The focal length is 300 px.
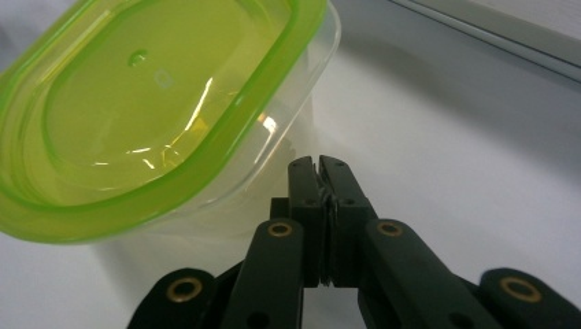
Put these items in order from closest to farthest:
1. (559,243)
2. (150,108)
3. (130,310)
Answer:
1. (559,243)
2. (130,310)
3. (150,108)

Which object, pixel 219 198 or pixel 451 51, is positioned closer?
pixel 219 198

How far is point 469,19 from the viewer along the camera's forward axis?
12.9 centimetres

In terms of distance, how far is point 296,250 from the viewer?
0.213ft

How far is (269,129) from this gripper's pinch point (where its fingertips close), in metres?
0.031

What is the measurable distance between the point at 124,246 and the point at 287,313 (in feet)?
0.358

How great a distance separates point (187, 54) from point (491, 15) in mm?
150

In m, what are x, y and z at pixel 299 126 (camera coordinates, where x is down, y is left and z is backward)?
(-0.016, -0.004, -0.125)

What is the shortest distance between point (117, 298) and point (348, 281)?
0.325 ft

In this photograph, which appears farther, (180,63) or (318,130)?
(180,63)

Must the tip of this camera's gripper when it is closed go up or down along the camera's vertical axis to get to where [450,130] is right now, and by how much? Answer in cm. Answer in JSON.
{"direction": "up", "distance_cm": 2.2}

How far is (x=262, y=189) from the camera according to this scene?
0.113m

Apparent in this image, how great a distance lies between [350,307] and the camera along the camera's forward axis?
0.100 m

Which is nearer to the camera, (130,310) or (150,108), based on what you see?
(130,310)

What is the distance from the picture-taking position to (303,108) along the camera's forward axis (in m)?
0.130

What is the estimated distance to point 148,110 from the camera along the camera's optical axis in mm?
160

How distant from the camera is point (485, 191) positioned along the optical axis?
10.7 centimetres

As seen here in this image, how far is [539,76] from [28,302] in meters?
0.236

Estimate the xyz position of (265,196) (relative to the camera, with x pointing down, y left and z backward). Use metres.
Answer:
(0.012, 0.009, -0.111)

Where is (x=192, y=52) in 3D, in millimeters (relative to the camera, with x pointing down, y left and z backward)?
(-64, 55, -169)

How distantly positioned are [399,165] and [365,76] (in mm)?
47

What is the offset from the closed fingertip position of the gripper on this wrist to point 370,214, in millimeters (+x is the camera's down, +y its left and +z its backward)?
(5, -12, 35)

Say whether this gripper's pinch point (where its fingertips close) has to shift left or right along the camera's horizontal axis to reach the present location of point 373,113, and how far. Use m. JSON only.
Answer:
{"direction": "right", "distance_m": 0.028}

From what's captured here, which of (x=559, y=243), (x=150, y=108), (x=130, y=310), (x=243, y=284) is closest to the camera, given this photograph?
(x=243, y=284)

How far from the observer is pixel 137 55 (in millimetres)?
179

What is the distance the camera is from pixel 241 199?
11.3 centimetres

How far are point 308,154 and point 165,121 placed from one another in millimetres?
82
